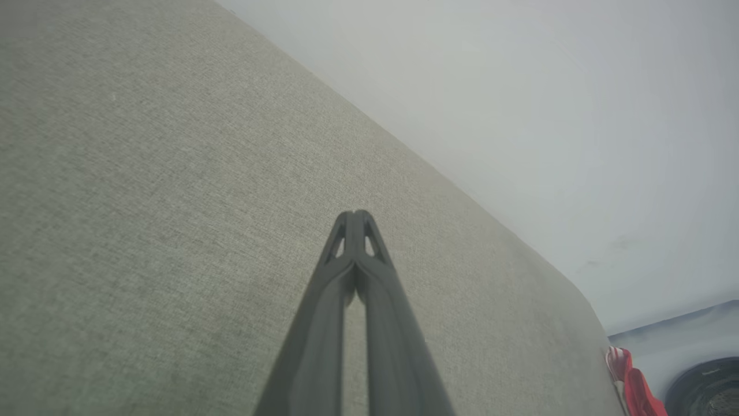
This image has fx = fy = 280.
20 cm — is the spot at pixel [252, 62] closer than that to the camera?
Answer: no
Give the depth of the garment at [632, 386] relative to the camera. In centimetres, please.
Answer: The garment at [632, 386] sits about 41.5 cm away.
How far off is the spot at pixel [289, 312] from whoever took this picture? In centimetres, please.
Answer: Close to 17.8 cm.
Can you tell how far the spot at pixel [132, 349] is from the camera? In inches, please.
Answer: Somewhere near 5.0 in.
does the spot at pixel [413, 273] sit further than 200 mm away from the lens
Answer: yes
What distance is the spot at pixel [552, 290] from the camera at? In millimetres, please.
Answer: Estimated at 480 mm.
